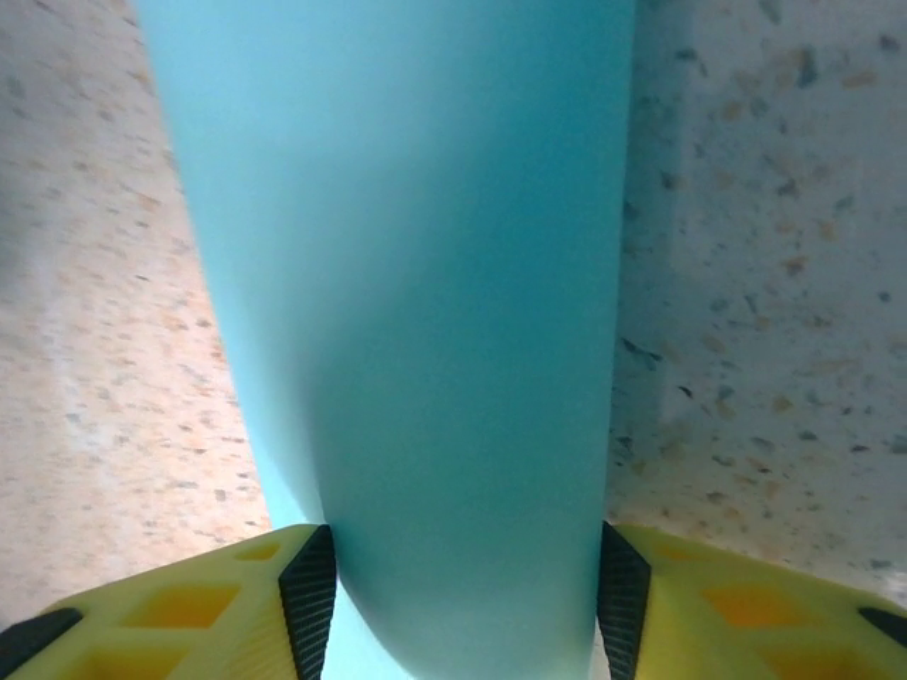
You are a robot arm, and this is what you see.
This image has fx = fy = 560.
Operator: I want to know the distance between the gripper fingertips and the paper at (411,284). (Unit: centimetres) Just the number.
Robot: 5
